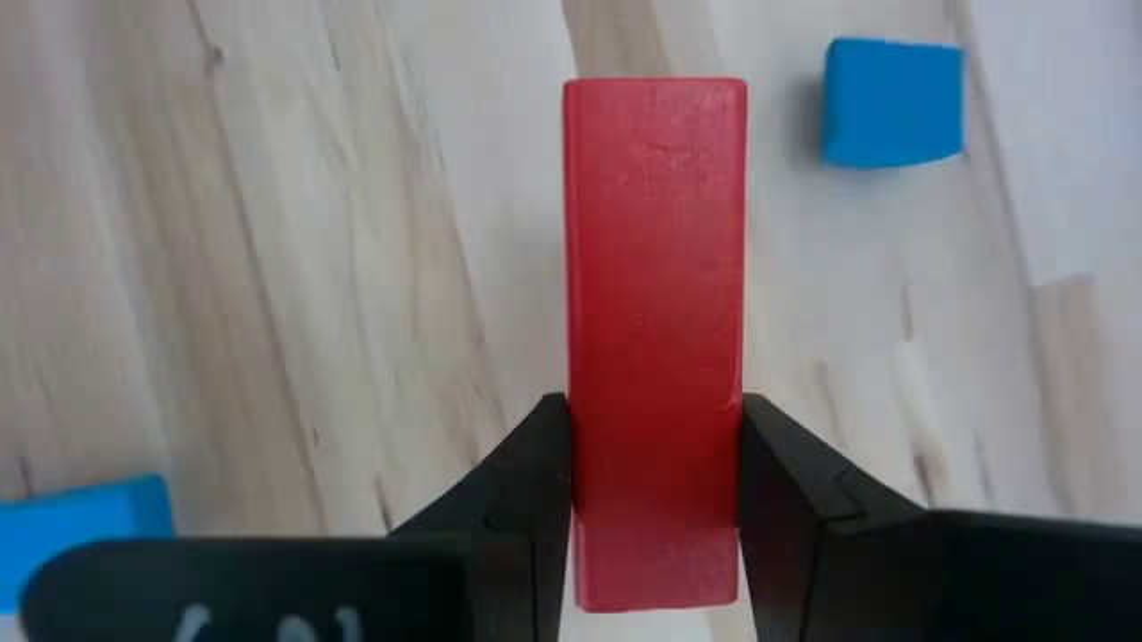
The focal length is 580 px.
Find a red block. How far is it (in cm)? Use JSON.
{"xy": [652, 131], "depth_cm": 9.1}
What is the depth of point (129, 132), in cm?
15.1
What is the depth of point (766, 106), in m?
0.176
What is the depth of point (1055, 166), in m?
0.189
